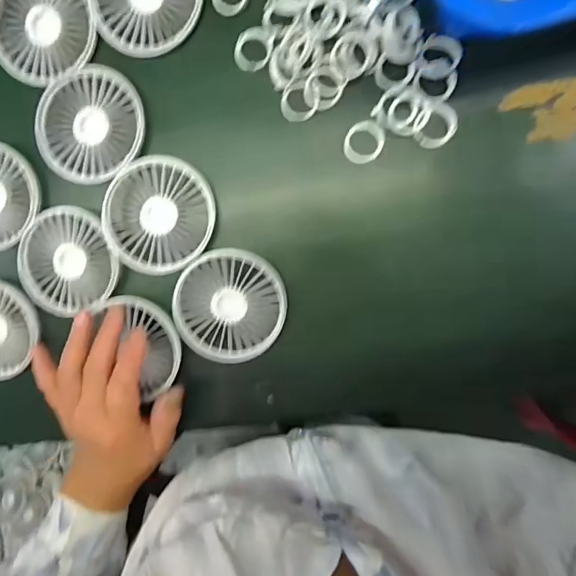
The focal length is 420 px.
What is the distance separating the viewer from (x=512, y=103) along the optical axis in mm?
304

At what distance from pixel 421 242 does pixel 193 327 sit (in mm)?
360

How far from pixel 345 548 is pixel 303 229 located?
459mm

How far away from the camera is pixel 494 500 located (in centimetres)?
24.8

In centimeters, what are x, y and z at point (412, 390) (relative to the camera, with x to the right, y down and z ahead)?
(16.2, 13.5, 60.5)

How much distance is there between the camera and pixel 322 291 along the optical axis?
25.46 inches

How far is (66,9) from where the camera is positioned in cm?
29.3

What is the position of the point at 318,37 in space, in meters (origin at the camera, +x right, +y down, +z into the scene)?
(0.019, -0.176, 0.285)

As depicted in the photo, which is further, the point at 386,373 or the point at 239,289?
the point at 386,373

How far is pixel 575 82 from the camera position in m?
0.300

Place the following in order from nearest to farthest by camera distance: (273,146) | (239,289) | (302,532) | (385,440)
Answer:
(302,532)
(385,440)
(239,289)
(273,146)

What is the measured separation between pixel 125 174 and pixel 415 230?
396 mm

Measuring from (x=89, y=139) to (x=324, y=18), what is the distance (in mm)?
197

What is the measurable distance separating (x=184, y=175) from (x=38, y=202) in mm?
128

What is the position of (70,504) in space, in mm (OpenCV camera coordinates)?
(-176, 172, 323)

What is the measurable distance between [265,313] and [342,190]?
324 millimetres

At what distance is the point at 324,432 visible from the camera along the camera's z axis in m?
0.306

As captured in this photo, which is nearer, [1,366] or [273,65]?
[273,65]

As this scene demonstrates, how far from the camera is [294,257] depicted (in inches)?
25.40

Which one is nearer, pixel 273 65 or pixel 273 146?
pixel 273 65

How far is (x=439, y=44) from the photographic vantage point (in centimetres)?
29.3

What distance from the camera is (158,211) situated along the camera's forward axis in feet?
1.035

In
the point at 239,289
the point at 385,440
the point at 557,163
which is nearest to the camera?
the point at 385,440
